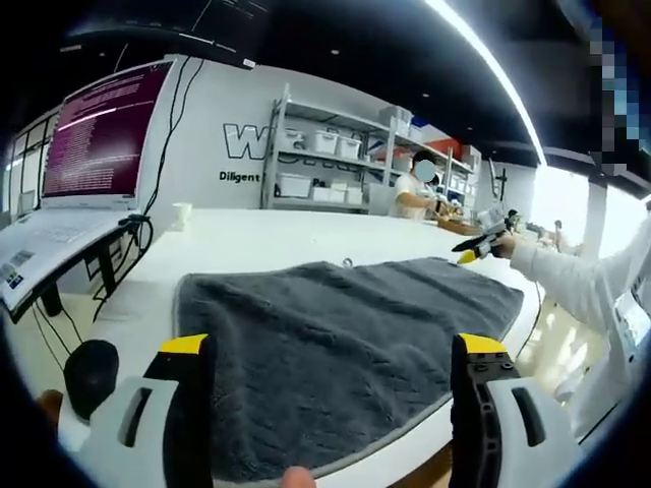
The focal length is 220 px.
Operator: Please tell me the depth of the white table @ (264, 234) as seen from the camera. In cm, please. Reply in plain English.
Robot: Seen from the camera, the white table @ (264, 234) lies at a depth of 66.3 centimetres.
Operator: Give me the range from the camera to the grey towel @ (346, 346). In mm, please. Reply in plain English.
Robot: The grey towel @ (346, 346) appears at a camera distance of 224 millimetres.
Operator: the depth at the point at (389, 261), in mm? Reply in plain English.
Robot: The point at (389, 261) has a depth from the camera of 525 millimetres.
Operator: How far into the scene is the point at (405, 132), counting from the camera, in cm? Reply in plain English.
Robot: Along the camera's viewing axis, the point at (405, 132) is 280.3 centimetres out.
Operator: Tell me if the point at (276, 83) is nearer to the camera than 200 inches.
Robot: Yep
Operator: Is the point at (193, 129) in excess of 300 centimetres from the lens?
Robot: Nope
